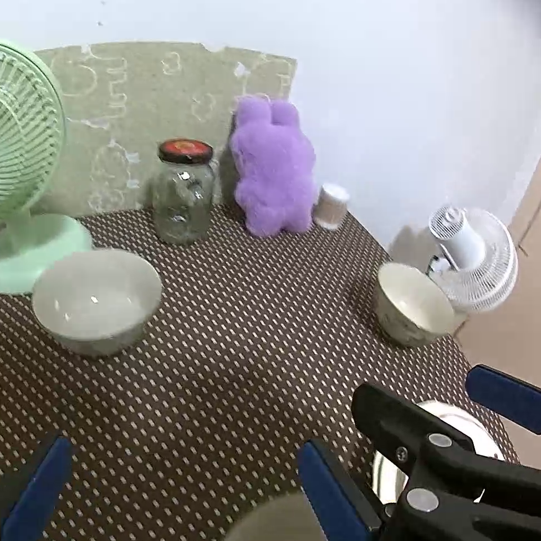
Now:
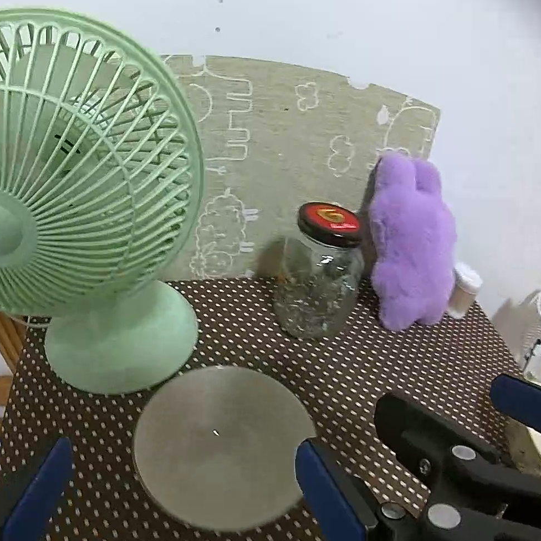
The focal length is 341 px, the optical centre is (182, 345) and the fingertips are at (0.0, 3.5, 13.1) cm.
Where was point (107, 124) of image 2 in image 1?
[9, 99]
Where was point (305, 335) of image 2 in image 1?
[177, 241]
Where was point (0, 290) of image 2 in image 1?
out of view
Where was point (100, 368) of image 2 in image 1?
[18, 274]
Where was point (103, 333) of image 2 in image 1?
[19, 247]
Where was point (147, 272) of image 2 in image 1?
[39, 186]
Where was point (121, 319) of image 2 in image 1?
[30, 232]
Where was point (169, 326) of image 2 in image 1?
[70, 242]
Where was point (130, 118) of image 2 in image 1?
[21, 94]
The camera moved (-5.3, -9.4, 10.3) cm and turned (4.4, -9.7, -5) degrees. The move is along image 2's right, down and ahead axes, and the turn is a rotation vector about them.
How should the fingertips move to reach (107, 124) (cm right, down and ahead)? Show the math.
Match in image 1: (9, 99)
Lens distortion: too large to triangulate
Depth ≈ 11.8 cm
Right of the camera ≈ -3.1 cm
Down from the camera ≈ -9.2 cm
From the fingertips = (right, down, depth) - fingertips = (-3.1, -9.2, 11.8) - (0.0, 3.5, 13.1) = (-3.1, -12.7, -1.3) cm
Between the fingers? no
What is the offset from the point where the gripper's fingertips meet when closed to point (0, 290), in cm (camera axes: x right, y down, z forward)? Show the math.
Match in image 1: out of view, so can't triangulate
Depth ≈ 18.3 cm
Right of the camera ≈ -11.0 cm
Down from the camera ≈ -3.3 cm
From the fingertips = (right, down, depth) - fingertips = (-11.0, -3.3, 18.3) - (0.0, 3.5, 13.1) = (-11.0, -6.8, 5.2) cm
Between the fingers? no
